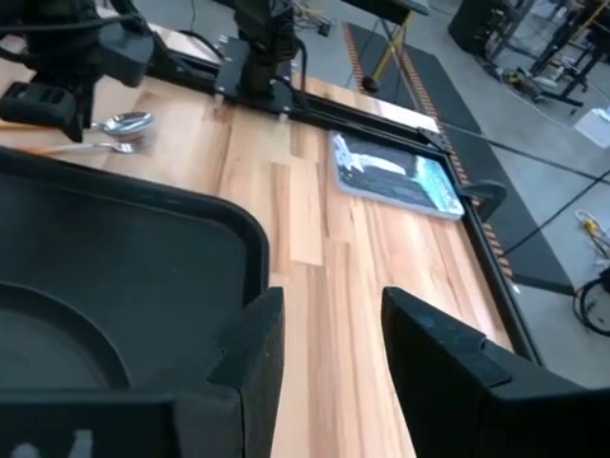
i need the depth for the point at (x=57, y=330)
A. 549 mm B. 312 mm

B.

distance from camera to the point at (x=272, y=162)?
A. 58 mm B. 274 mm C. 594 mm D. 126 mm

C.

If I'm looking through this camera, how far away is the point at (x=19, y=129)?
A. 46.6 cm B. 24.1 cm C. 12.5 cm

A.

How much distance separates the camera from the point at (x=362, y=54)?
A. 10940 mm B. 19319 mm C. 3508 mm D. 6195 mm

C.

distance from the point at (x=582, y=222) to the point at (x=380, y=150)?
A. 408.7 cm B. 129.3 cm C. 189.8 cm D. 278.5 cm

D.

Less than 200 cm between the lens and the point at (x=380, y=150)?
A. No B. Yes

B.

